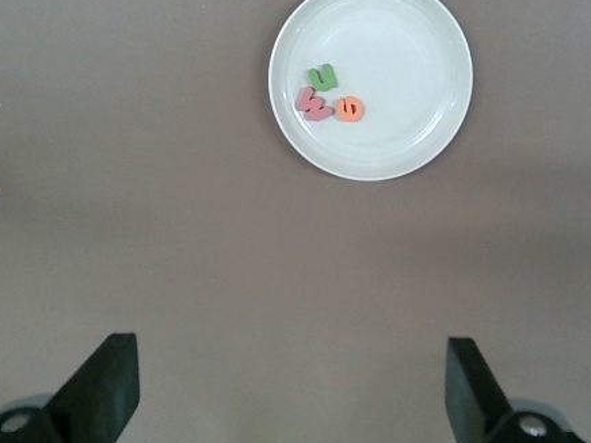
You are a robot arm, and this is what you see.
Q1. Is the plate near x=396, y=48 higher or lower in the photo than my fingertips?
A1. In the photo, the plate near x=396, y=48 appears higher than the fingertips.

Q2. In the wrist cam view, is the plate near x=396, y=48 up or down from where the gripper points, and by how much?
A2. Approximately 12.6 centimetres up.

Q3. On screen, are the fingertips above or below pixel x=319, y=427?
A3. In the 2D image, the fingertips are above pixel x=319, y=427.

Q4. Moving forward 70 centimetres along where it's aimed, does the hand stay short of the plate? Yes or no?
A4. No.

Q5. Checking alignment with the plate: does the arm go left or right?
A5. Right, I think.

